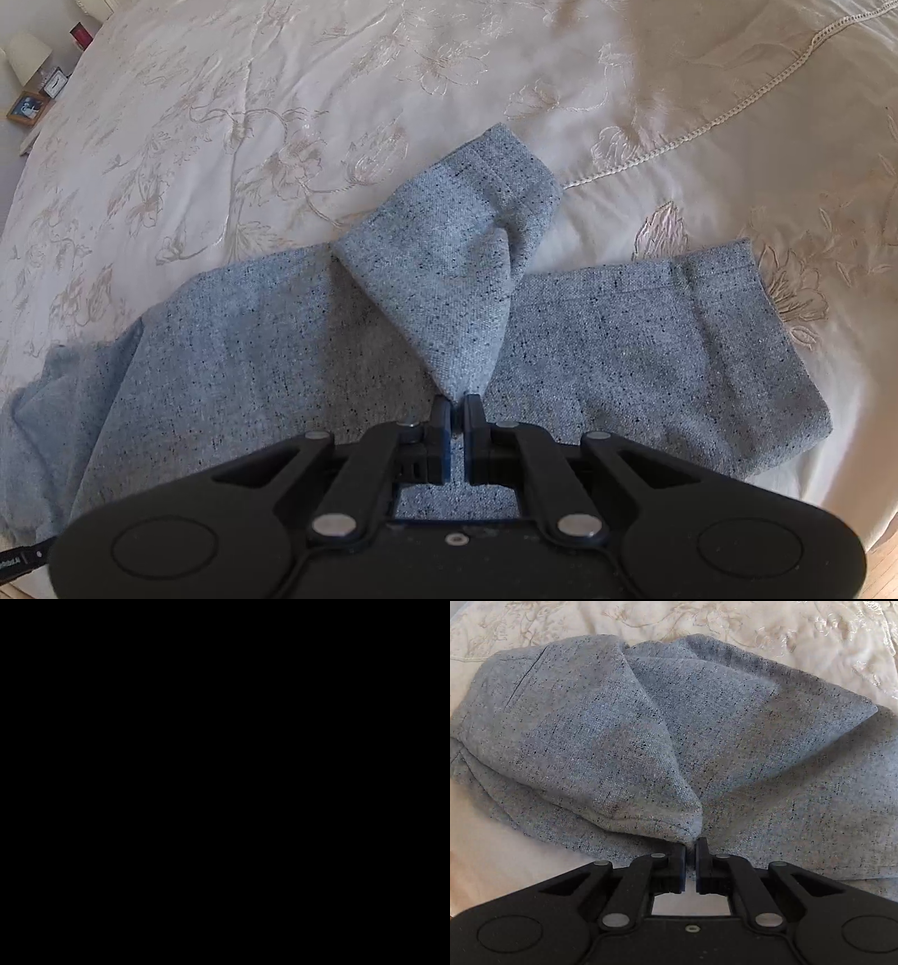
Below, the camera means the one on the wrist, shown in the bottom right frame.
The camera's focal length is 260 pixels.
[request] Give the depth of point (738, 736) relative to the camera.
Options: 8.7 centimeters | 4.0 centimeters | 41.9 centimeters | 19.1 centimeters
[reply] 19.1 centimeters
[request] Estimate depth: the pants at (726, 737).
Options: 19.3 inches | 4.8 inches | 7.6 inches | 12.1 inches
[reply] 7.6 inches
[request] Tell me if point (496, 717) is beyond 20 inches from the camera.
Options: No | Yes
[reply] No
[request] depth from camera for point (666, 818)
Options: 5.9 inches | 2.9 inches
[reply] 5.9 inches
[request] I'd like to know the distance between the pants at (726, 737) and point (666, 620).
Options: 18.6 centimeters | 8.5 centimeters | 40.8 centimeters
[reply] 18.6 centimeters
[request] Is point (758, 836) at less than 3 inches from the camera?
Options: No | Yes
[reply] No
